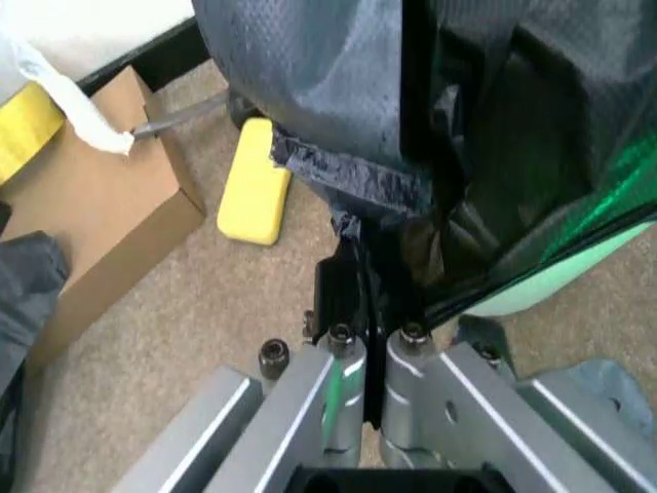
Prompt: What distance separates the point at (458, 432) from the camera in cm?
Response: 7.6 cm

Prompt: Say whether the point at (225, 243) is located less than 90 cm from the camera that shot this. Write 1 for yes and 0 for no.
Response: 1

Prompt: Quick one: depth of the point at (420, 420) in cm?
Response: 9.2 cm

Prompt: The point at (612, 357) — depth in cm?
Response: 27.8 cm

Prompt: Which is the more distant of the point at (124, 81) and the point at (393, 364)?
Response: The point at (124, 81)

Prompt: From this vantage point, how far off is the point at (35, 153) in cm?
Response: 40.4 cm

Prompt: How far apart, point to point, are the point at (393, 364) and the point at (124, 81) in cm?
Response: 46.6 cm

